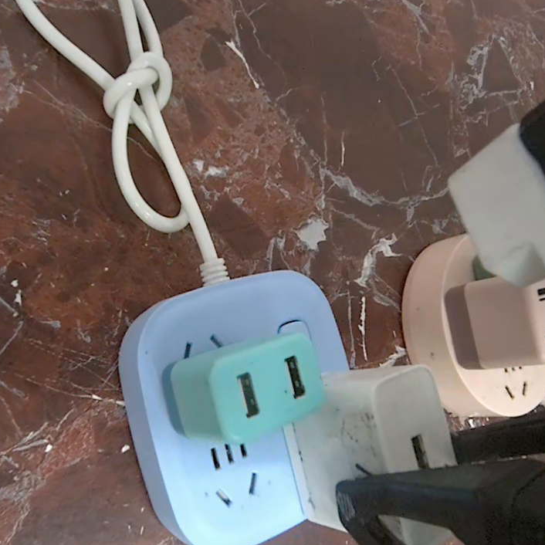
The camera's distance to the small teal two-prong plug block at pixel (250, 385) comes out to 16.2 cm.
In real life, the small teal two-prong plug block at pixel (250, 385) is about 5.0 cm long.
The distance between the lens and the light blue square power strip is 20.1 cm.
